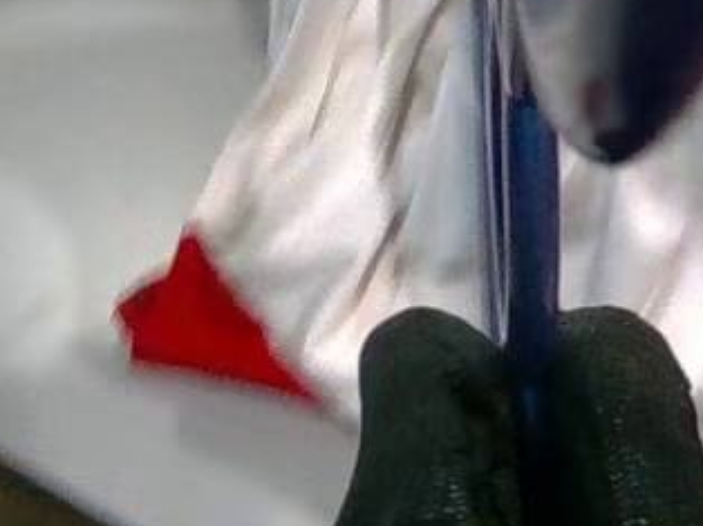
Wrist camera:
- Is point (428, 198) nearer to the point the photo was taken from than point (52, 70)?
- yes
- Which sits closer to the camera, point (122, 54) or point (366, 30), in this frame?
- point (366, 30)
- In this picture, how far from the camera is point (106, 354)?
- 0.290 m
- What's the depth to point (30, 231)?
- 0.321 m
